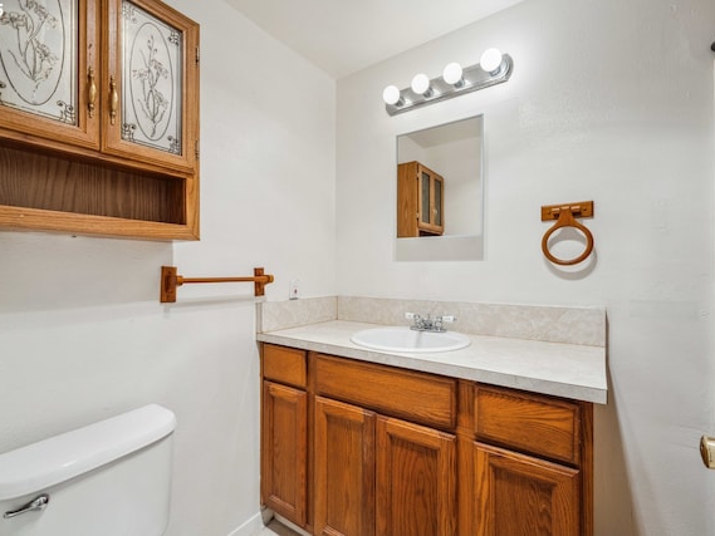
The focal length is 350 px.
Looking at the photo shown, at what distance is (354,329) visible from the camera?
5.71 feet

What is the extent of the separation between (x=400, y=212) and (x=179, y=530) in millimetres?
1656

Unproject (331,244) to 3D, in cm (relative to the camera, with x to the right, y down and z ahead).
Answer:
(-16, -14, 205)

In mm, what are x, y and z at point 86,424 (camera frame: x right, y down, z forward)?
(-834, 482, 1043)

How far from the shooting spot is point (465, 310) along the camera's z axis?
1.64 metres

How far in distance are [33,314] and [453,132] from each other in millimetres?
1737

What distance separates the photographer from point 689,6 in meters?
1.23

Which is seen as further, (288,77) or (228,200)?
(288,77)

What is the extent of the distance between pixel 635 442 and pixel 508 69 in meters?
1.56

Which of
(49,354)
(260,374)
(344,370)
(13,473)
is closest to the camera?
(13,473)

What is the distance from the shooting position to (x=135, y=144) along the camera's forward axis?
1.01 meters

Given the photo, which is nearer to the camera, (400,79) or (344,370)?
(344,370)

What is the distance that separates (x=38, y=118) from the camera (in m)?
0.82

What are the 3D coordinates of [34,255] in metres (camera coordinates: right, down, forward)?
(-0.90, -0.03, 0.95)

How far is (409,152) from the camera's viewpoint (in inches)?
71.1

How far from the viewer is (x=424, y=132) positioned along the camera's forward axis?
175 cm

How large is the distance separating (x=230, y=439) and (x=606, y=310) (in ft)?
5.28

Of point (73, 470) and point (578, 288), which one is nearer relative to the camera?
point (73, 470)

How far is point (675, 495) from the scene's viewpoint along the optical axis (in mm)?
1231

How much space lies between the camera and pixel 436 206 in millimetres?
1721

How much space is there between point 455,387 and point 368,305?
87 cm

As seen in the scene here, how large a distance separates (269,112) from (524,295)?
1.45 meters

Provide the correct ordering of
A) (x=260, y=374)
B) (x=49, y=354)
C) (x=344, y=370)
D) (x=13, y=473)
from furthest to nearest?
(x=260, y=374) > (x=344, y=370) > (x=49, y=354) > (x=13, y=473)
